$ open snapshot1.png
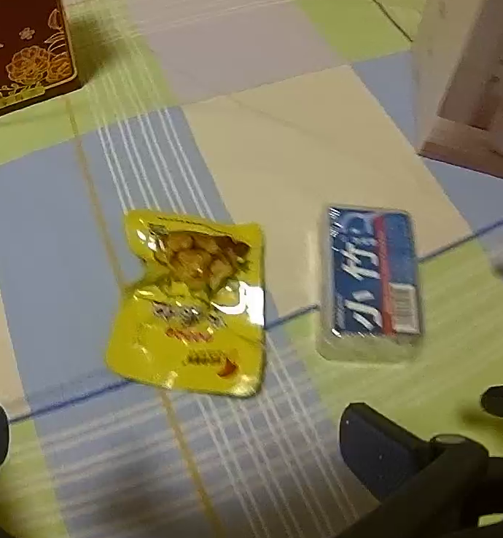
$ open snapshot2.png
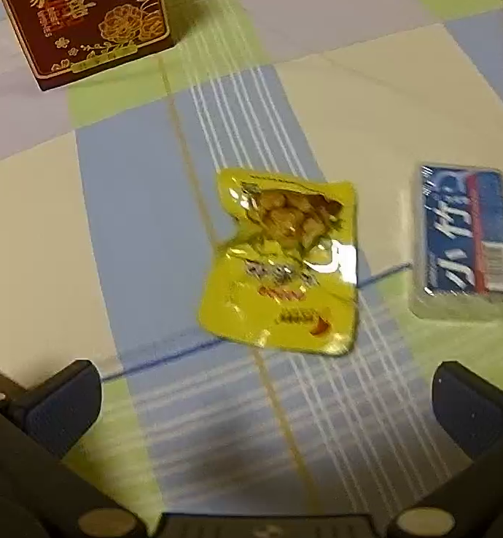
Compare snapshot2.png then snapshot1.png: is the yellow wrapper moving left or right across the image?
Left.
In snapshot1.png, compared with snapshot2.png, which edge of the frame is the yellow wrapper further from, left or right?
Right.
